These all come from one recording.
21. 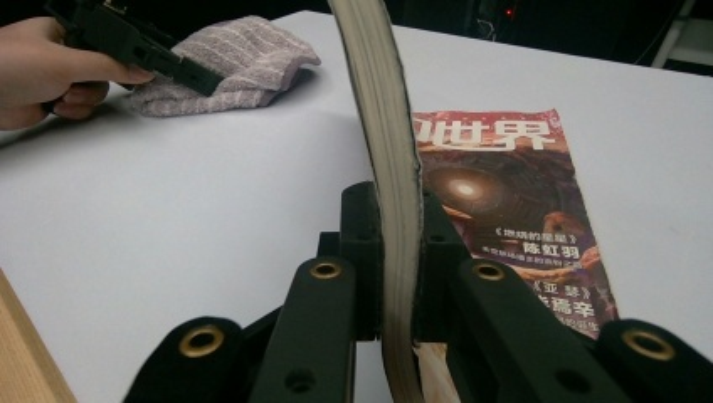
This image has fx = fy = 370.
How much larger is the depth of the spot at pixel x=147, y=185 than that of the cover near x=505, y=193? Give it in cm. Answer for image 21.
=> 4.6 centimeters.
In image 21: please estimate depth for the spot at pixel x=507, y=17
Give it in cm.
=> 167.8 centimeters.
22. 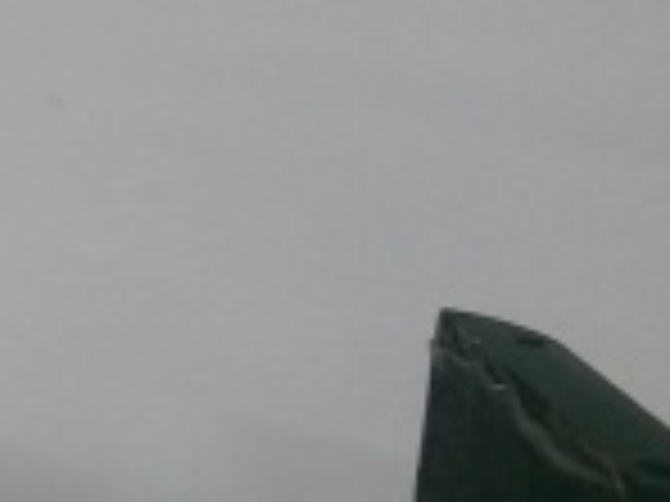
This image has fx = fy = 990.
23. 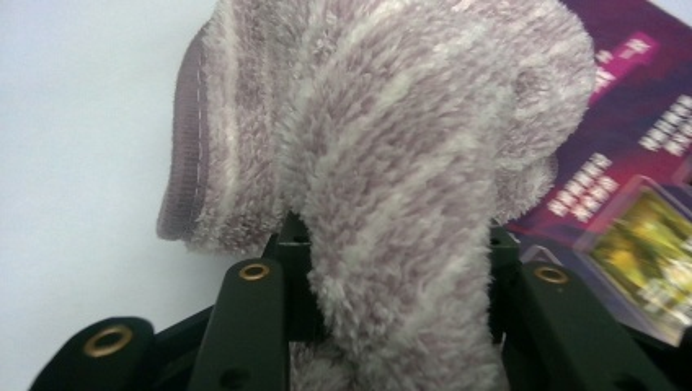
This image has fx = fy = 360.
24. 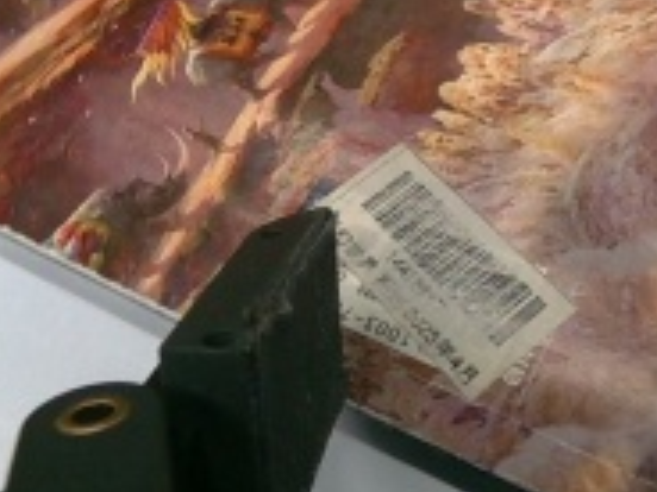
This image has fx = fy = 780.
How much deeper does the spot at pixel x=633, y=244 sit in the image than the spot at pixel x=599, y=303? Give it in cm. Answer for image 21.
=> 2.8 centimeters.
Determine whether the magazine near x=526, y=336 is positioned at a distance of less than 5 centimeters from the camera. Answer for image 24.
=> No.
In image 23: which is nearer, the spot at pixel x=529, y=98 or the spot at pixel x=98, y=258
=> The spot at pixel x=529, y=98.
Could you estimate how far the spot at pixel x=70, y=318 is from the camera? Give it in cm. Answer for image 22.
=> 16.9 centimeters.
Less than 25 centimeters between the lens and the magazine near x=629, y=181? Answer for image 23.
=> Yes.
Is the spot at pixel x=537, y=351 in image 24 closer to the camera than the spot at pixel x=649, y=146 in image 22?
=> Yes.
